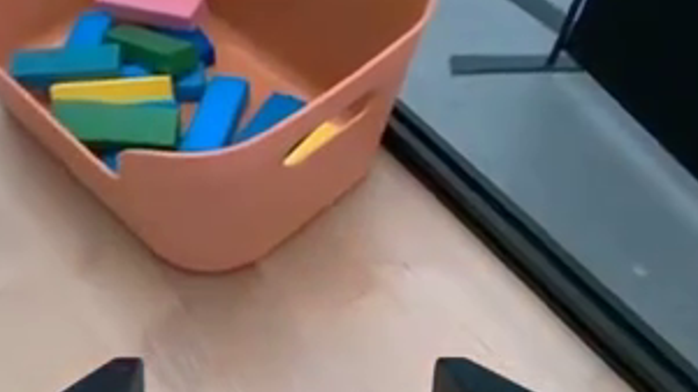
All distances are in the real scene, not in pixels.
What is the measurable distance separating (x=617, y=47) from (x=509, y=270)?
51.53 inches

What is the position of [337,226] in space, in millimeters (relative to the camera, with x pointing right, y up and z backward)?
(-8, -18, -432)

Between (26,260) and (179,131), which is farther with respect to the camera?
(179,131)

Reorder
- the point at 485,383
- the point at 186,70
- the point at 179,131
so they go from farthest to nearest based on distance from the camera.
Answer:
the point at 186,70, the point at 179,131, the point at 485,383

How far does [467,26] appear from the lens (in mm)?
1814

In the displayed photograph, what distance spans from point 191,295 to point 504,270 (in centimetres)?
16.9

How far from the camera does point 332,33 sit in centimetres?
45.8

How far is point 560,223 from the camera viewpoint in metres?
1.473

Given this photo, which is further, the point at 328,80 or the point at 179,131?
the point at 328,80

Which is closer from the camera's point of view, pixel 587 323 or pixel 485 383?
pixel 485 383

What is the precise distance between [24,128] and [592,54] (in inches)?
55.93

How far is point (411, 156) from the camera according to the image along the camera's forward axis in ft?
1.482

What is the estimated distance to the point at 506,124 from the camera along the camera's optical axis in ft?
5.340

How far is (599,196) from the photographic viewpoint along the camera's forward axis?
1.523m

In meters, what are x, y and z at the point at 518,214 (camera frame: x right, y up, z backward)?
(0.087, -0.011, -0.419)

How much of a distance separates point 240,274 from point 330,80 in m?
0.142

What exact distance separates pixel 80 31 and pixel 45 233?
16.3 centimetres

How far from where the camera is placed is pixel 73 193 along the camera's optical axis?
0.434 m

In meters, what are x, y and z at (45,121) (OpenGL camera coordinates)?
(-0.160, 0.040, -0.379)

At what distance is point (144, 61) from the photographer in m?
0.474

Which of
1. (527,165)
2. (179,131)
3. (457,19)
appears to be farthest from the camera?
(457,19)

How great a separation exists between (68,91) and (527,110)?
132.5 centimetres

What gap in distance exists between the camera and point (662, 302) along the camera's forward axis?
138.6 centimetres
